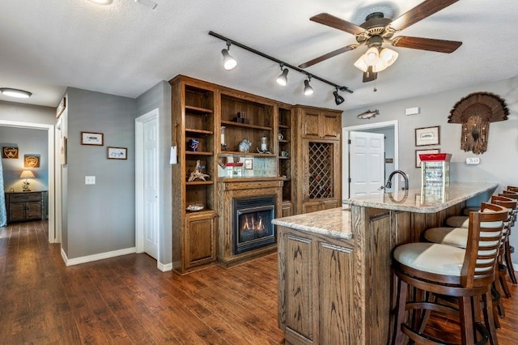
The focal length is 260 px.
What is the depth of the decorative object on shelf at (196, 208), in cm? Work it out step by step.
Edges: (185, 208), (205, 206)
Physical size ≈ 25.6 cm
Apparent size = √((205 − 185)² + (208 − 206)²) = 20 px
Distance = focal length × physical size ÷ apparent size = 260 × 25.6 ÷ 20 = 332.8 cm
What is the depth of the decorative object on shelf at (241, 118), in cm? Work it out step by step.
Edges: (232, 120), (249, 120)
Physical size ≈ 27.1 cm
Apparent size = 249 − 232 = 17 px
Distance = focal length × physical size ÷ apparent size = 260 × 27.1 ÷ 17 = 414.5 cm
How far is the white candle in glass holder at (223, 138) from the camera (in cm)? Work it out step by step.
Edges: (223, 125), (224, 150)
Physical size ≈ 35.8 cm
Apparent size = √((224 − 223)² + (150 − 125)²) = 25 px
Distance = focal length × physical size ÷ apparent size = 260 × 35.8 ÷ 25 = 372.3 cm
